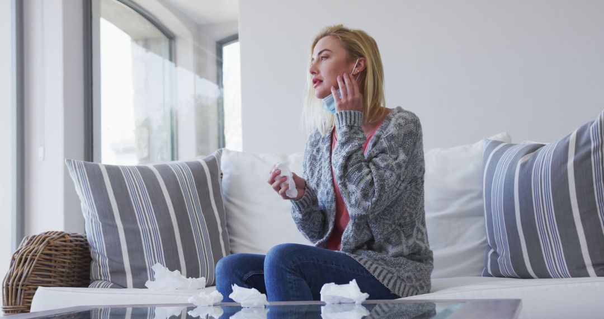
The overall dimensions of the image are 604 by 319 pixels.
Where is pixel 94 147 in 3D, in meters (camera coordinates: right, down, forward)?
(-1.13, -0.07, 3.35)

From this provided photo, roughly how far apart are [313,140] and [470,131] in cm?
89

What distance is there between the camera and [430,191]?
201cm

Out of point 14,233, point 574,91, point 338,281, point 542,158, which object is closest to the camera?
point 338,281

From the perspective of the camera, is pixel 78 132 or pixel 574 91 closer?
pixel 574 91

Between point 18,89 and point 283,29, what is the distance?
1.47m

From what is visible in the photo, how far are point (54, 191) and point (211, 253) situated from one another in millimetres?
1513

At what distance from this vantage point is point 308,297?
53.2 inches

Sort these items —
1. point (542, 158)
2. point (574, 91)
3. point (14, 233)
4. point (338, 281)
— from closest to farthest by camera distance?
point (338, 281), point (542, 158), point (574, 91), point (14, 233)

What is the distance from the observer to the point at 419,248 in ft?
5.07

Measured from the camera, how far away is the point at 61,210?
315 cm

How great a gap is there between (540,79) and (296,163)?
1.02 metres

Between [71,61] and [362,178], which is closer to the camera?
[362,178]

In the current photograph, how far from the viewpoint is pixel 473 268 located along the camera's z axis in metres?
1.92

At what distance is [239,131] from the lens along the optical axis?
3174 mm

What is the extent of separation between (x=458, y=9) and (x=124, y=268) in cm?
163

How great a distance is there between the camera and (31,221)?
3191mm

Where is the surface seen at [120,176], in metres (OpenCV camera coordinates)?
(-0.59, 0.06, 2.01)

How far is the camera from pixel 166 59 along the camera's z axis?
131 inches

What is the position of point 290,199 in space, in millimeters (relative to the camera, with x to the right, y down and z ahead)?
(-31, 109, 1676)

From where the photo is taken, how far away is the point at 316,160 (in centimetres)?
179

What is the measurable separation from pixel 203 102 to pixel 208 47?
0.29m

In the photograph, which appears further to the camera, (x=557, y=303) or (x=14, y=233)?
(x=14, y=233)
